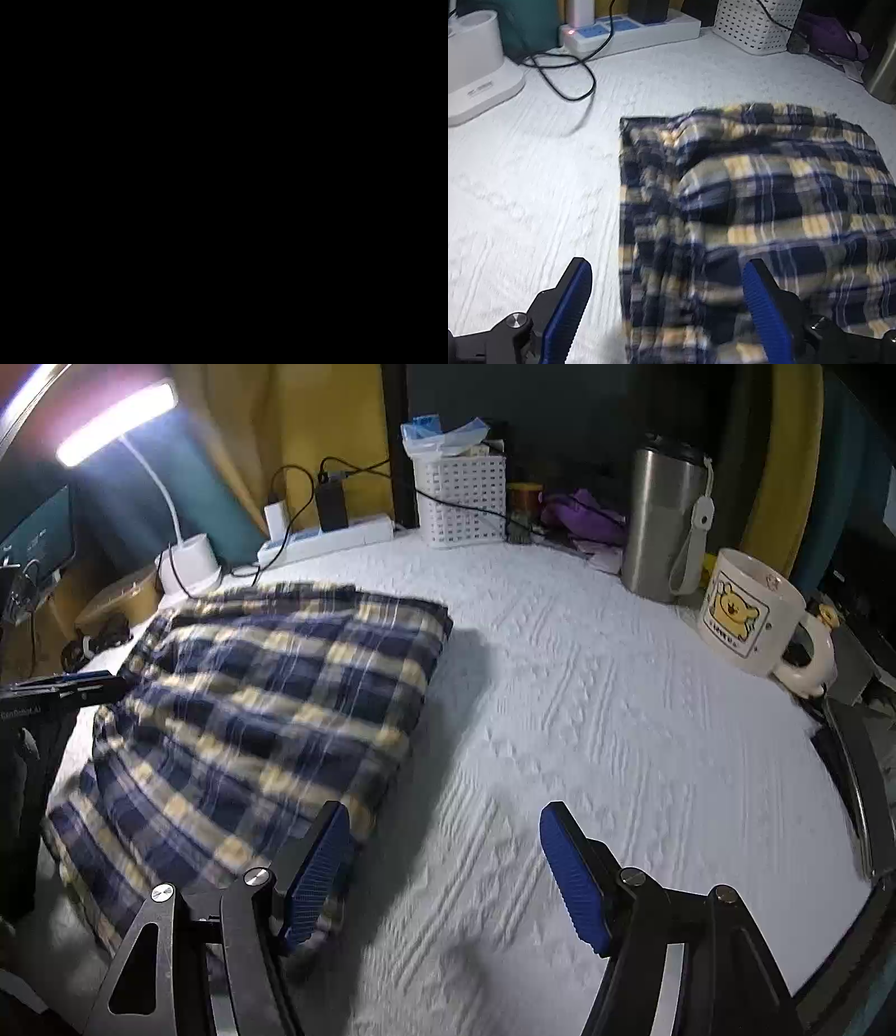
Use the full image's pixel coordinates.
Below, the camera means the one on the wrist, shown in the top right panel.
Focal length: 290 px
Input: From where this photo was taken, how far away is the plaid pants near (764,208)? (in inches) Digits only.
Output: 6.3
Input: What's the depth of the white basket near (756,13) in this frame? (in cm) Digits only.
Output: 33.5
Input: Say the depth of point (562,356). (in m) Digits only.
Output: 0.072
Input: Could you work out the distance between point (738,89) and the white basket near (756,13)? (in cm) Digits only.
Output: 13.6
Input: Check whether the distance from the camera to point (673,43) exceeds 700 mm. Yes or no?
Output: no
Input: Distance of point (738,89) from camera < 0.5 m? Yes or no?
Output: yes
